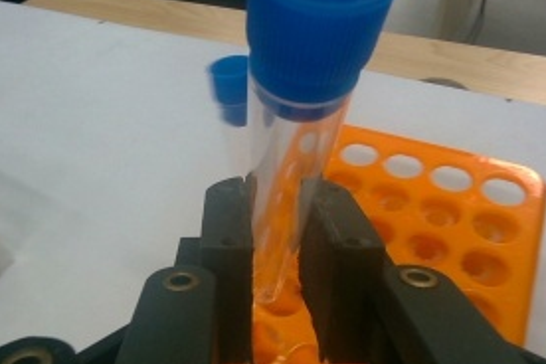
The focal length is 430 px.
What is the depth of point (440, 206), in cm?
19.5
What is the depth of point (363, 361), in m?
0.084
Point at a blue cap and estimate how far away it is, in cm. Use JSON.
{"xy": [315, 20], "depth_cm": 4.9}
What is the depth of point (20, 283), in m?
0.252
